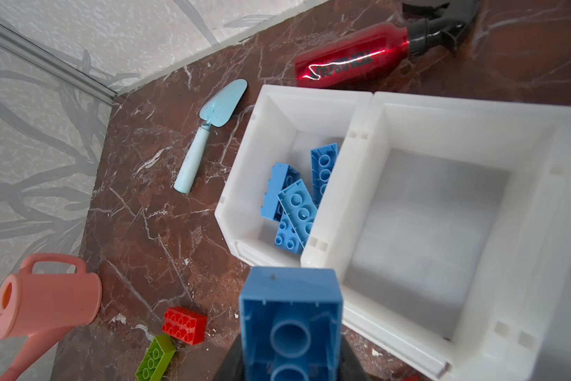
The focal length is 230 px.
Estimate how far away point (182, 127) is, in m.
0.441
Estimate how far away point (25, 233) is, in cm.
52.5
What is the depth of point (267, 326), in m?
0.076
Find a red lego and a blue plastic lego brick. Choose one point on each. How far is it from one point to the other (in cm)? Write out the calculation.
Red lego: pixel (183, 326), depth ≈ 32.1 cm
Blue plastic lego brick: pixel (290, 300), depth ≈ 6.8 cm
Difference across the image ≈ 18.9 cm
Depth difference = 32.1 − 6.8 = 25.3 cm
Total distance = √(difference across the image² + depth difference²) = √(18.9² + 25.3²) = 31.6 cm
